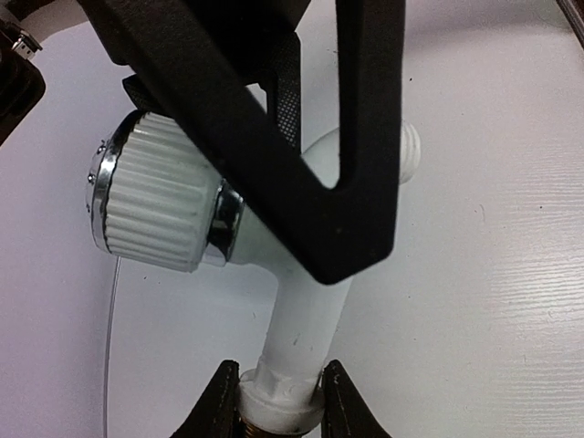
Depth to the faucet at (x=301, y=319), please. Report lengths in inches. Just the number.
3
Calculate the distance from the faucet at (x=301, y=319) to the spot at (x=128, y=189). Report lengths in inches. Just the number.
2
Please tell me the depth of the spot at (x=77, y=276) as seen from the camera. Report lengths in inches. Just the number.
19
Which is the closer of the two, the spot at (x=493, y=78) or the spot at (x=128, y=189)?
spot at (x=128, y=189)
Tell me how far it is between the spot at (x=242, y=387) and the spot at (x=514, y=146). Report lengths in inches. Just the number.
11
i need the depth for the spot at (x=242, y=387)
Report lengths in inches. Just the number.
3
